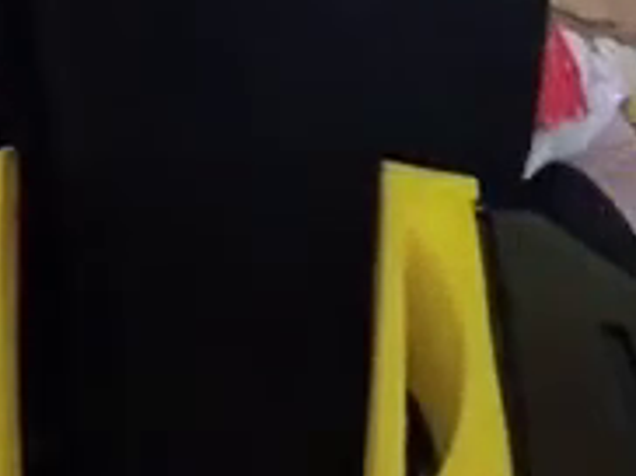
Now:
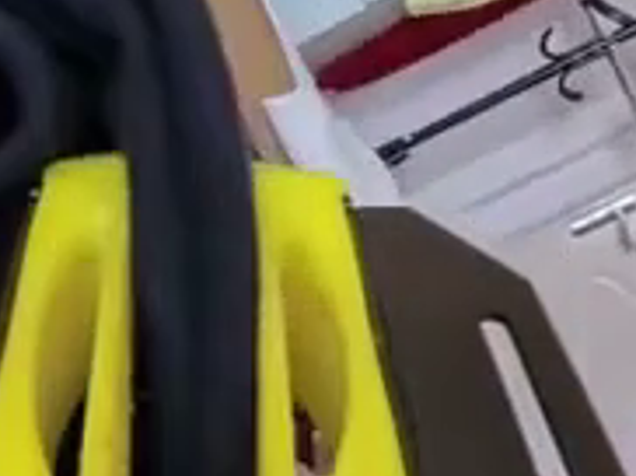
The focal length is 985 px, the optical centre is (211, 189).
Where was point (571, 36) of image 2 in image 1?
out of view
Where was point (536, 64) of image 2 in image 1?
out of view
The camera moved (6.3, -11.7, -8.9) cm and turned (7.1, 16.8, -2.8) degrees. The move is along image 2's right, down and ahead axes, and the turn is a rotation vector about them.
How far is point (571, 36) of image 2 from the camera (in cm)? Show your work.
Same point in image 1: out of view, so can't triangulate
Depth ≈ 241.7 cm
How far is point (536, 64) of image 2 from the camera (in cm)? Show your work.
Same point in image 1: out of view, so can't triangulate
Depth ≈ 245.9 cm
